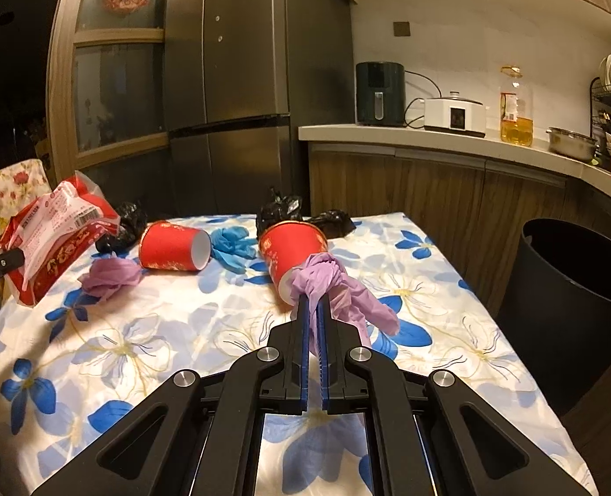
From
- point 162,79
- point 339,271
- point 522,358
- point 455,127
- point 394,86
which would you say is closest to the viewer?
point 339,271

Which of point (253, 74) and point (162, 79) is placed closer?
point (253, 74)

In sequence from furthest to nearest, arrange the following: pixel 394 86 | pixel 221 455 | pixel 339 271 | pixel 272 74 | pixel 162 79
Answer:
1. pixel 162 79
2. pixel 394 86
3. pixel 272 74
4. pixel 339 271
5. pixel 221 455

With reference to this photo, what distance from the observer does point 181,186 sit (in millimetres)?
1214

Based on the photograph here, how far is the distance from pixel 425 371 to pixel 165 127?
1.518 metres

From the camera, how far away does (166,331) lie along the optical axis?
23.2 centimetres

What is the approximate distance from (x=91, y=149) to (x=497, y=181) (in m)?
1.606

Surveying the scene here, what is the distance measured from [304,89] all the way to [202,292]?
0.870 meters

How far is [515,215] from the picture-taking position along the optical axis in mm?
641

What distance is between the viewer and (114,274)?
273 mm

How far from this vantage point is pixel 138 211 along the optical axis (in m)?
0.398

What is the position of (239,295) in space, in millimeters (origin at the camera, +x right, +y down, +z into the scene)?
(-73, 52, 285)

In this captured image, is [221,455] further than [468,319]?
No

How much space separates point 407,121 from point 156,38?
1.361m

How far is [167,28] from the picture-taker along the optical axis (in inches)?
33.67

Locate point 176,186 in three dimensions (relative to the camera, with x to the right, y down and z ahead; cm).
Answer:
(-67.0, -31.1, 124.7)

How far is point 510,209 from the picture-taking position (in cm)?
64.4

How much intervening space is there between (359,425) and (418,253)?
297 millimetres

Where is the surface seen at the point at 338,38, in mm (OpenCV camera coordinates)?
(150, -991, 979)

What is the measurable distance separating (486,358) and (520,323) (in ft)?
0.271

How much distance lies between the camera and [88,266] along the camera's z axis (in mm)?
334

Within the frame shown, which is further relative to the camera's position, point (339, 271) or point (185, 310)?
point (185, 310)

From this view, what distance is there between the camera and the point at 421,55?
97.6 centimetres
